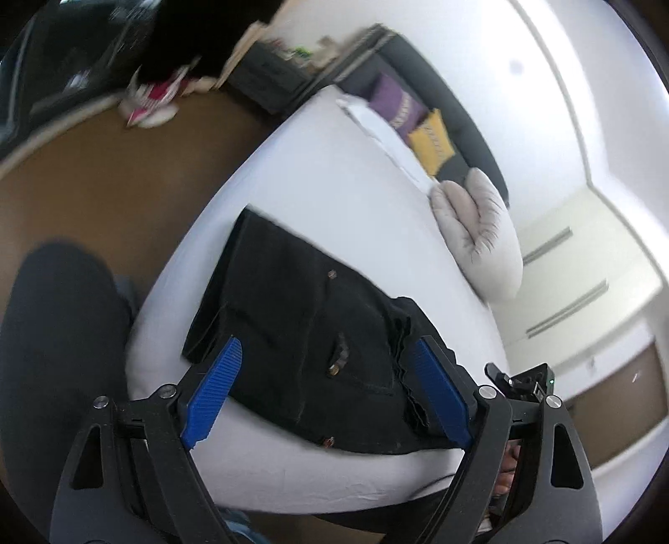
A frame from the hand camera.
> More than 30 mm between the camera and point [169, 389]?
yes
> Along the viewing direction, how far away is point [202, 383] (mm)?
71 mm
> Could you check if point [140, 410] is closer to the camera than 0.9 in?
no
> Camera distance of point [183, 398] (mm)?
62 mm
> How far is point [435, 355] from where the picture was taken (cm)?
8.9 cm
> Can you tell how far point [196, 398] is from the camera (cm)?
6.4 cm
